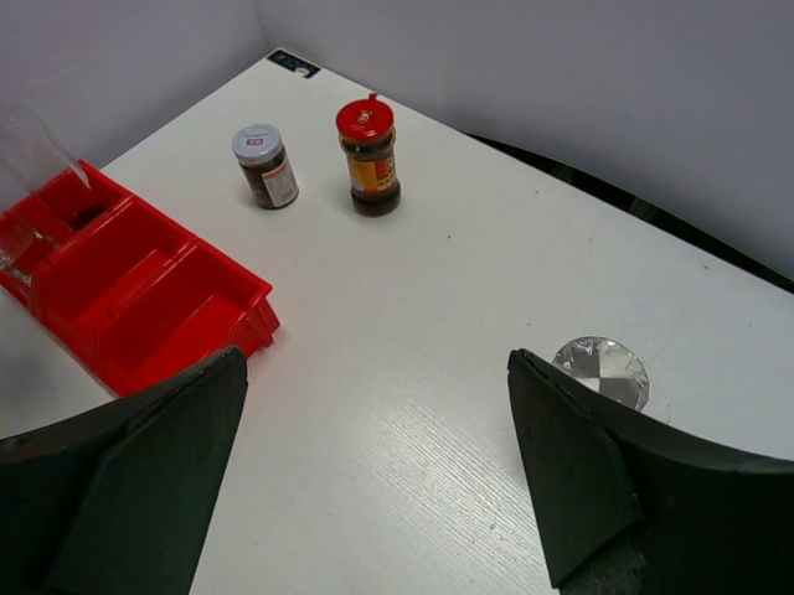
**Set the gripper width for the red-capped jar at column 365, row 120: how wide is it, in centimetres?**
It's about 5.4 cm across.

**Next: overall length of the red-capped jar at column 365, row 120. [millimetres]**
Estimated 144 mm.

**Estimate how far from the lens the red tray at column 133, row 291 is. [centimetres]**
I'd say 51.4 cm.

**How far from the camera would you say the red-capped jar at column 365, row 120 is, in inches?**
I'd say 21.3 in.

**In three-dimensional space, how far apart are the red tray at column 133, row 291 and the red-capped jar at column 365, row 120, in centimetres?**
roughly 31.3 cm

